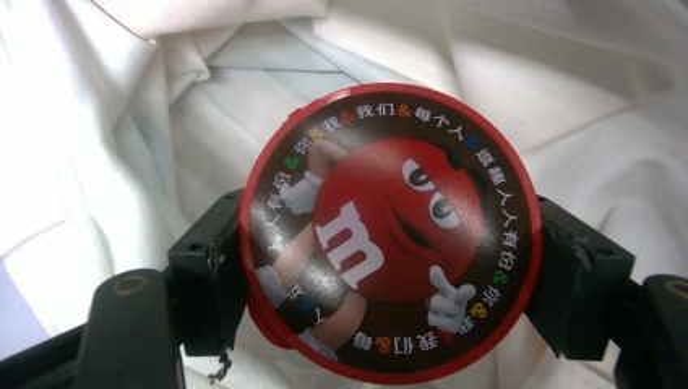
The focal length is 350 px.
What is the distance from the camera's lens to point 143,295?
6.2 cm

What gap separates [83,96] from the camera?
0.130 m

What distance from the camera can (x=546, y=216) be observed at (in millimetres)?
82

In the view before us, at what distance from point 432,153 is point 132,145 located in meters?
0.135

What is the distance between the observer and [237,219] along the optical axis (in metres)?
0.083

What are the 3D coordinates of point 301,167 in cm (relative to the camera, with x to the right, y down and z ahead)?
(-1.0, -0.6, 8.2)

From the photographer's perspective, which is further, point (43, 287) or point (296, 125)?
point (43, 287)

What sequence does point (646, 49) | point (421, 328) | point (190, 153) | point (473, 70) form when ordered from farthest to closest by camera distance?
1. point (190, 153)
2. point (473, 70)
3. point (646, 49)
4. point (421, 328)

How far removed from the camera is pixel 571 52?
0.429 ft

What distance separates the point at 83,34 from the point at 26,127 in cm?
4.5

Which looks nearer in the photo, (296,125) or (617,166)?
(296,125)

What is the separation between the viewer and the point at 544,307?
0.078m

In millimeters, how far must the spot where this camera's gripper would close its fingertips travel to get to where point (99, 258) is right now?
91

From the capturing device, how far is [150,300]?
2.41 inches

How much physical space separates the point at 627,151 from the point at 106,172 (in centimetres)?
18.6

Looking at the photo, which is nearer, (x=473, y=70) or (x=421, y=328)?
(x=421, y=328)

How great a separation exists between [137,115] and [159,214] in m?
0.066

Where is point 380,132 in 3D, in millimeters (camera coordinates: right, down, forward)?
(9, -15, 82)

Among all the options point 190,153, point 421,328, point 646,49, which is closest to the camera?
point 421,328

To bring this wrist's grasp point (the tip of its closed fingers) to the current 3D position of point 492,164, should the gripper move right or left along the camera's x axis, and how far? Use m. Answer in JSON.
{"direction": "right", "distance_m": 0.025}

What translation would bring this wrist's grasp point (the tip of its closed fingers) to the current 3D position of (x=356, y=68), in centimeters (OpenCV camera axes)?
(-0.1, -7.9, 9.1)

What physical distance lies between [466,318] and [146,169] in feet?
0.470

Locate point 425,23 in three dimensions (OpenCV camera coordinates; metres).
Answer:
(0.043, -0.088, 0.181)

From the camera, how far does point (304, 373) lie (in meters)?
0.142

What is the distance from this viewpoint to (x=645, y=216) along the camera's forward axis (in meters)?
0.133

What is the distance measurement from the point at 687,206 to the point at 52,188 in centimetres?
22.0

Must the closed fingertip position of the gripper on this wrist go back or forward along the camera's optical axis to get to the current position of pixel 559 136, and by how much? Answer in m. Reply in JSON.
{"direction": "forward", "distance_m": 0.033}
